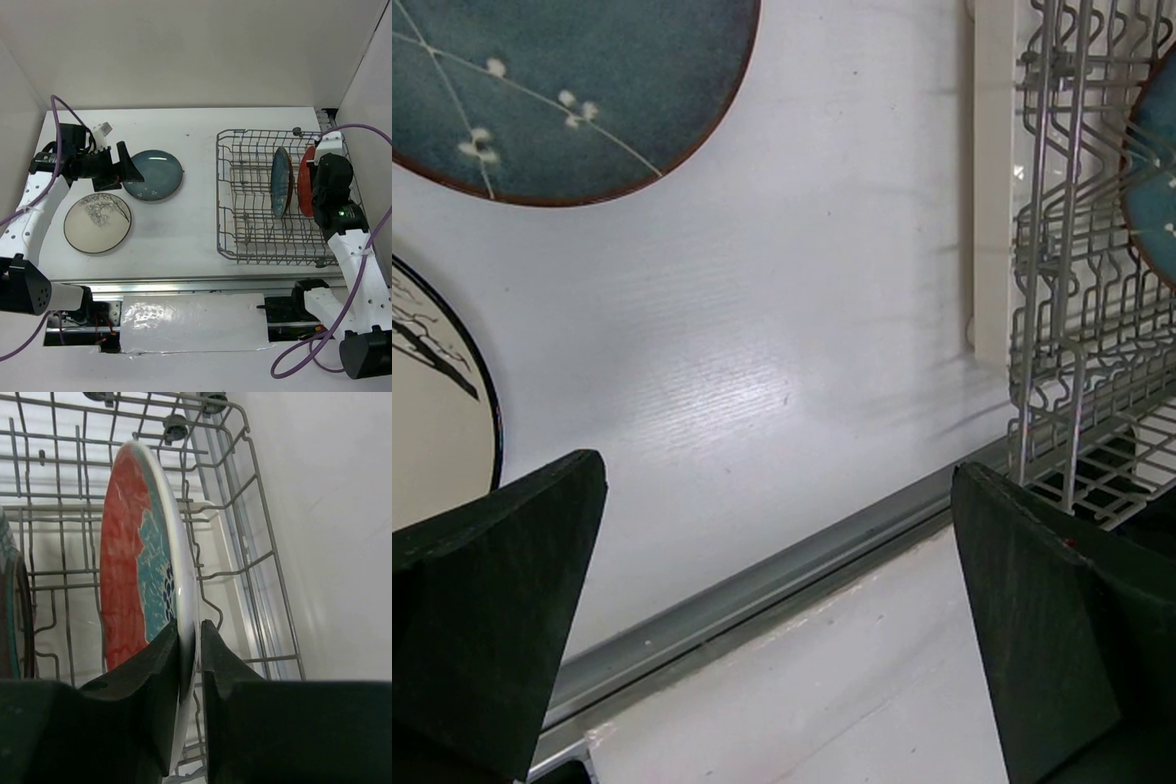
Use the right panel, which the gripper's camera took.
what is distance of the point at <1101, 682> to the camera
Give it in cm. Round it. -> 7
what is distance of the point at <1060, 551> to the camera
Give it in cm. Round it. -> 9
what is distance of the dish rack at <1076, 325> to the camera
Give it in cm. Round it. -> 49
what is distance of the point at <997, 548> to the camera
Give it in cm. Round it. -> 11
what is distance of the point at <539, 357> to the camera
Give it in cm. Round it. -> 32
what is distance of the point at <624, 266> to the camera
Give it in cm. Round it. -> 33
